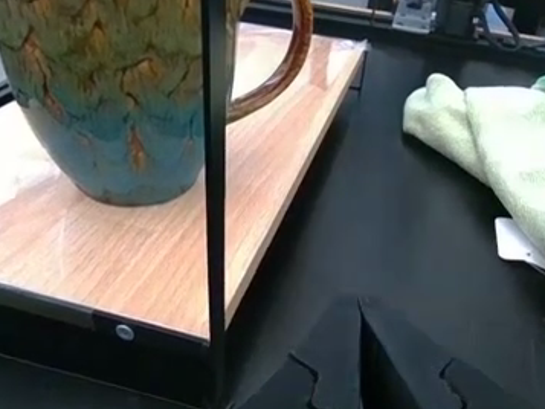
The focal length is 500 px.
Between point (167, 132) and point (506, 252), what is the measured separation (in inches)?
8.69

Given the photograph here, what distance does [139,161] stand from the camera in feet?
0.729

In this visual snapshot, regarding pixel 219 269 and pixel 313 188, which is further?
pixel 313 188

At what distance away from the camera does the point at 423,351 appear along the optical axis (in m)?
0.073

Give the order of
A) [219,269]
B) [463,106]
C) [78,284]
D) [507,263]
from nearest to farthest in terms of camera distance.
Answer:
[219,269]
[78,284]
[507,263]
[463,106]

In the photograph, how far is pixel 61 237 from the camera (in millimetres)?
226

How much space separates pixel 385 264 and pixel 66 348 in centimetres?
17.5

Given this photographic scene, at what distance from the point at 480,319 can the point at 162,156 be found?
0.183 metres

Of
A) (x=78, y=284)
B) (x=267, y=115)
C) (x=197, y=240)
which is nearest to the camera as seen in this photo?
(x=78, y=284)

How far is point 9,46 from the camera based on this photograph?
0.644ft

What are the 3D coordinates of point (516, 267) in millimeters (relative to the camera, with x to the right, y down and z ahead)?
(151, 39, 293)

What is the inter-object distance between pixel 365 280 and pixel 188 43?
0.159m

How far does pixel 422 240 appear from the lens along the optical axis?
31.2cm

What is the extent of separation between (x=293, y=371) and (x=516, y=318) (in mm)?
234

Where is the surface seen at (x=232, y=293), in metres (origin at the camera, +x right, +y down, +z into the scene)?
(-0.016, 0.037, 0.207)

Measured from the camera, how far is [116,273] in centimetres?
20.8

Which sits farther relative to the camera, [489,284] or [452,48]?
[452,48]

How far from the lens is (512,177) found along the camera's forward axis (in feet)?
1.071

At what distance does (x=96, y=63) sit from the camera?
18.9 cm

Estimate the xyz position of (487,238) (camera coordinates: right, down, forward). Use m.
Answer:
(0.143, 0.023, 0.317)

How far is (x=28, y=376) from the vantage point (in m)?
0.220

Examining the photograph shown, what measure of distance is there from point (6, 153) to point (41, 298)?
0.395ft

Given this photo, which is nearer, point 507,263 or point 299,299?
point 299,299
